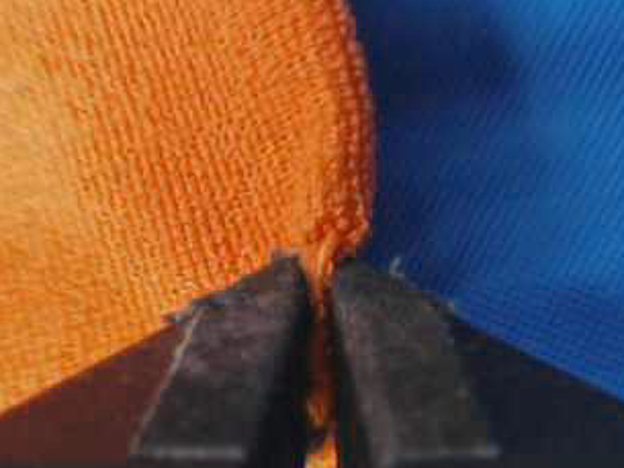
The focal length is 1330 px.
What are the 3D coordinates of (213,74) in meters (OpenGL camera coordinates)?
(-0.013, 0.021, -0.177)

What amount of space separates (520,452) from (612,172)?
10.5 cm

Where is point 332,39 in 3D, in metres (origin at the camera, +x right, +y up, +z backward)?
(0.003, 0.025, -0.171)

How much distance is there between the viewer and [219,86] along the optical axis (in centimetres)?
17.7

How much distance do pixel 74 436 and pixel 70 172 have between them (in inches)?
3.57

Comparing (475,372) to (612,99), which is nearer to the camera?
(475,372)

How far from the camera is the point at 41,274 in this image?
179mm

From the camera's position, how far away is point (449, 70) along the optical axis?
190 mm

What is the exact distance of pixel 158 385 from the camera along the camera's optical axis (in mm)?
106

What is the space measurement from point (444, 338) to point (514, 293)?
6.9 cm

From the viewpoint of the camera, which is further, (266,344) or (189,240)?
(189,240)

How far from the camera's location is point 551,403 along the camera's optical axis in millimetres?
100

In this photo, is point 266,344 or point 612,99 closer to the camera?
point 266,344

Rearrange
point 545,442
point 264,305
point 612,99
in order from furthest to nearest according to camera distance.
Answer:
point 612,99 > point 264,305 > point 545,442

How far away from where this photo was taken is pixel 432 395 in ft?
0.337

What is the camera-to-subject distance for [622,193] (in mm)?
188

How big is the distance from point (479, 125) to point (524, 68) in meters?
0.010

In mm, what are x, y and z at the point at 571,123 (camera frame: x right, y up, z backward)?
(37, 16, -188)

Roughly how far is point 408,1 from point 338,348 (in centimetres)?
7.3

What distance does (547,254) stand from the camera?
18.9 centimetres

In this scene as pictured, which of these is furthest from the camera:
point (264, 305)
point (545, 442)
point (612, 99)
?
point (612, 99)

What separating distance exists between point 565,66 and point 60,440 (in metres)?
0.117

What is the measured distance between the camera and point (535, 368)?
110mm
